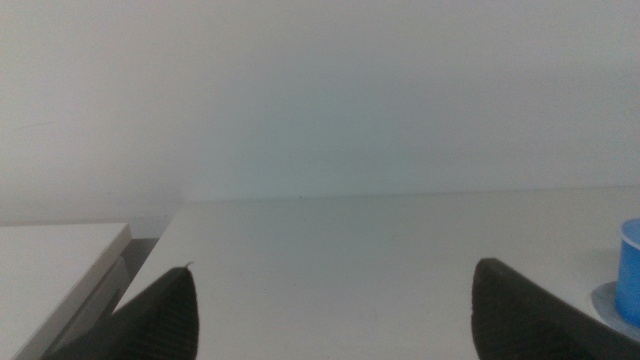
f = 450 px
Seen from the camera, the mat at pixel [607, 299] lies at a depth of 414 mm.
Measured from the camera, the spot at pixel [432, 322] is 400 mm away.
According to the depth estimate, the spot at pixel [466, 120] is 616 mm from the camera.
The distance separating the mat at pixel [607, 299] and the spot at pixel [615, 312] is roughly 19 mm.
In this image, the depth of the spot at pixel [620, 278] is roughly 399 mm.
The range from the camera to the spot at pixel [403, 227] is 567 mm.
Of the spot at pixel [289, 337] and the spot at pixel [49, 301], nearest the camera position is the spot at pixel [289, 337].
